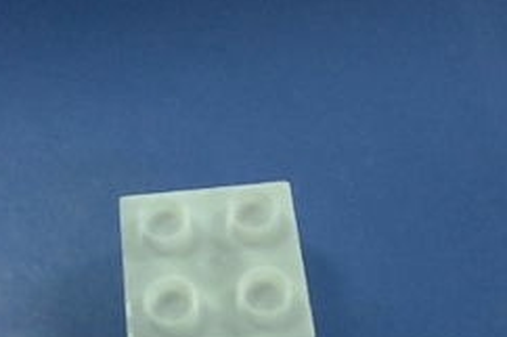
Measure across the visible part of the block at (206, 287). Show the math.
Physical size: about 3.1 cm
Edge pixels: (127, 295), (304, 279)
Size in pixels = sqrt((304 - 127)^2 + (295 - 279)^2) = 178 px
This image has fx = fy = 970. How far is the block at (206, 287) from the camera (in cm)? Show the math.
Depth = focal length * physical size / size in pixels = 970 * 3.1 / 178 = 16.9 cm
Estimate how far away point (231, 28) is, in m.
0.23
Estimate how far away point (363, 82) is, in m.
0.22
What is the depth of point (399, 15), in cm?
22.8
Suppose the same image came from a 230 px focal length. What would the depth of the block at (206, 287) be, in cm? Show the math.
Depth = focal length * physical size / size in pixels = 230 * 3.1 / 178 = 4.0 cm
